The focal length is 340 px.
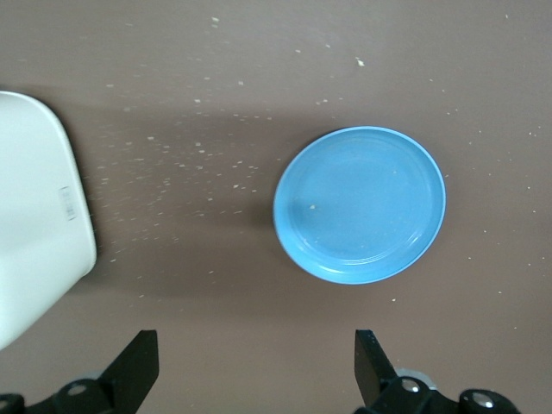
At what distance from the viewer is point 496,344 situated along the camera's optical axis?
1.625ft

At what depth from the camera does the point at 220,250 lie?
0.44 meters

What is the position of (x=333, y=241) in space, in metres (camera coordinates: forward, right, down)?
(0.423, 0.069, 0.038)

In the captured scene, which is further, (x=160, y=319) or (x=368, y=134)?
(x=160, y=319)

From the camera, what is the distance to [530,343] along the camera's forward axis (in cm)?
49.4

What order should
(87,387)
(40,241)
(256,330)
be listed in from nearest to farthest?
(87,387), (40,241), (256,330)

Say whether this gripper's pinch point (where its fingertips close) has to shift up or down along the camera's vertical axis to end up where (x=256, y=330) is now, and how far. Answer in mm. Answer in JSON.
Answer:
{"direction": "down", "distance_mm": 114}

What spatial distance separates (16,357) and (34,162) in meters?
0.37

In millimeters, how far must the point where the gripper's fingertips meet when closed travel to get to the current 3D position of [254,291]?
303

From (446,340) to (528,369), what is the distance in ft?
0.49

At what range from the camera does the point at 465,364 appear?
0.51 meters

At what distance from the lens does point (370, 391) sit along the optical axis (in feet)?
0.41

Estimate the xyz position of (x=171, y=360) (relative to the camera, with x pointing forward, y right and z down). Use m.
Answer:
(0.512, -0.166, 0.230)

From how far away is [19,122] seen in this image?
12.28 inches

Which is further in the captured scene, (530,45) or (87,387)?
(530,45)

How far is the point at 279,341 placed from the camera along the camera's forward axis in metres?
0.49

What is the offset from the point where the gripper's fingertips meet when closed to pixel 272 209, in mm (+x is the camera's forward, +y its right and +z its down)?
(249, 2, -64)

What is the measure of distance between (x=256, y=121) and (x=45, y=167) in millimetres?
221

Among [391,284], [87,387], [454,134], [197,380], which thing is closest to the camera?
[87,387]

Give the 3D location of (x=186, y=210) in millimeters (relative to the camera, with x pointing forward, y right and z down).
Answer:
(415, -114, -1)

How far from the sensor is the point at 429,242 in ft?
1.32

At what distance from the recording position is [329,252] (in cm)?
42.8

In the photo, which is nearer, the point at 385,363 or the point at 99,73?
the point at 385,363

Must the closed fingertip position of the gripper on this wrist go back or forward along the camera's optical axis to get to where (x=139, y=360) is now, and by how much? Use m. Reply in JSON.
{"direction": "back", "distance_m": 0.034}

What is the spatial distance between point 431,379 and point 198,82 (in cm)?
54.7

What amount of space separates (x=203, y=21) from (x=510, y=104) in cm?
34.0

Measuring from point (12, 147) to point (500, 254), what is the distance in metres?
0.56
